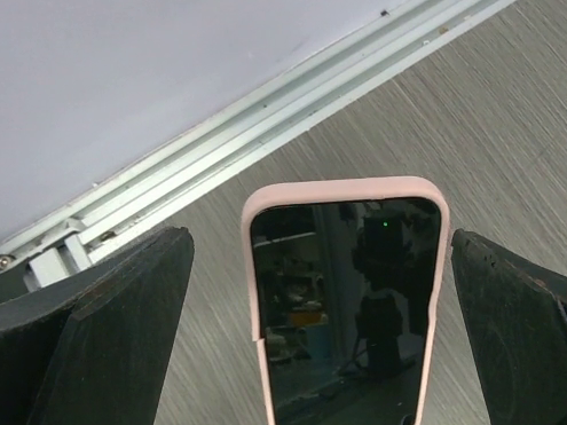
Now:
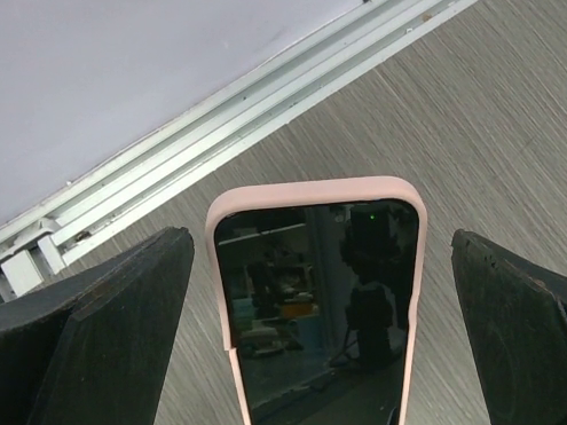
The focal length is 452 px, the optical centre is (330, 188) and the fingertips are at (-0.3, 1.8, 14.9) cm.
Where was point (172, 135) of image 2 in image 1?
[195, 140]
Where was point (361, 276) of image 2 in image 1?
[373, 283]
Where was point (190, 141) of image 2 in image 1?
[213, 146]
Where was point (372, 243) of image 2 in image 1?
[385, 250]
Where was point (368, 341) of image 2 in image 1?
[377, 350]
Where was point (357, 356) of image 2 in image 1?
[367, 365]
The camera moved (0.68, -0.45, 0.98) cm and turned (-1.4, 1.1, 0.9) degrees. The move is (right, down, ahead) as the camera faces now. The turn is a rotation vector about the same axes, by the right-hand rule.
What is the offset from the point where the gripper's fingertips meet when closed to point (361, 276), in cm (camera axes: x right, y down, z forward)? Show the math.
Match in image 1: (373, 283)
Lens distortion: small
Corrected for the turn = (373, 283) rotated by (1.4, -1.1, -0.9) degrees = (365, 271)
Disparity in y = 271 − 276 = -5 px, too small to triangulate
Depth by eye ≈ 16.0 cm
Right of the camera = (x − centre x) × depth ÷ focal length = (361 − 330) × 16.0 ÷ 452 = 1.1 cm
Down from the camera = (y − centre y) × depth ÷ focal length = (276 − 188) × 16.0 ÷ 452 = 3.1 cm
Offset = (right, down, depth) − fingertips = (1.1, 3.1, 16.0) − (-0.3, 1.8, 14.9) = (1.4, 1.3, 1.1) cm
Is that point where the fingertips would close? maybe
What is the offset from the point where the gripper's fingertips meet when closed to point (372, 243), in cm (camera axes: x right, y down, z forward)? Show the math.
Match in image 1: (385, 250)
Lens distortion: small
Corrected for the turn = (385, 250) rotated by (1.4, -1.1, -0.9) degrees = (377, 238)
Disparity in x = 377 − 372 = 5 px, too small to triangulate
Depth by eye ≈ 15.2 cm
Right of the camera = (x − centre x) × depth ÷ focal length = (372 − 330) × 15.2 ÷ 452 = 1.4 cm
Down from the camera = (y − centre y) × depth ÷ focal length = (243 − 188) × 15.2 ÷ 452 = 1.8 cm
Offset = (right, down, depth) − fingertips = (1.4, 1.8, 15.2) − (-0.3, 1.8, 14.9) = (1.7, 0.0, 0.3) cm
Is that point where the fingertips would close? yes
